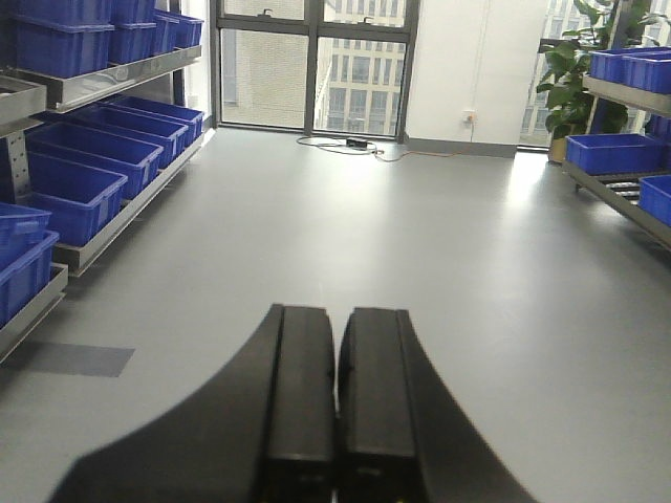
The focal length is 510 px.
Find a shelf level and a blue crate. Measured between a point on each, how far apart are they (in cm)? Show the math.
Shelf level: at (78, 91), depth ≈ 157.2 cm
Blue crate: at (55, 49), depth ≈ 146.2 cm
Gap in the image plane ≈ 9.1 cm
Depth gap = 157.2 − 146.2 = 11.0 cm
Straight-line distance = √(gap in the image plane² + depth gap²) = √(9.1² + 11.0²) = 14.3 cm
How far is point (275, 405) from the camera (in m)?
0.090
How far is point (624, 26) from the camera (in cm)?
303.7
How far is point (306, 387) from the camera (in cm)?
9.6
